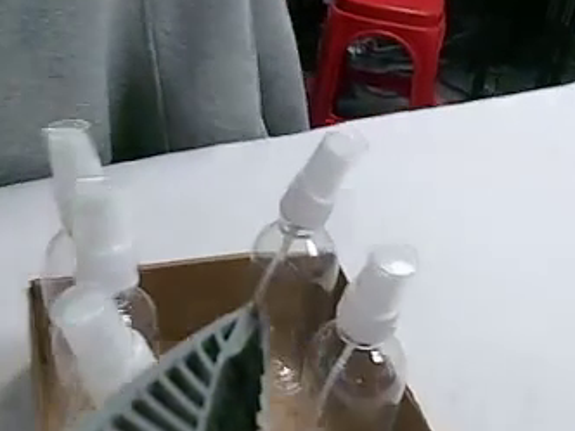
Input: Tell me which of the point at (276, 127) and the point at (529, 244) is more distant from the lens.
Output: point at (276, 127)
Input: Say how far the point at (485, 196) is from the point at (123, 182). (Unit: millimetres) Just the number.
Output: 259
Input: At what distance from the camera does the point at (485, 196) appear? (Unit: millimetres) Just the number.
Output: 566
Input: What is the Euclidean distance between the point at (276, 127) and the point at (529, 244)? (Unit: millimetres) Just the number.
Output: 226
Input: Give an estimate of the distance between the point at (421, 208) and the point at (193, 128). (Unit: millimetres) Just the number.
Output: 186
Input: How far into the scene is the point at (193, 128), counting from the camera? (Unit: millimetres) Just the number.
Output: 601
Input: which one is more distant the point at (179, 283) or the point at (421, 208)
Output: point at (421, 208)
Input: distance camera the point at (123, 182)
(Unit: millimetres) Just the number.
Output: 542
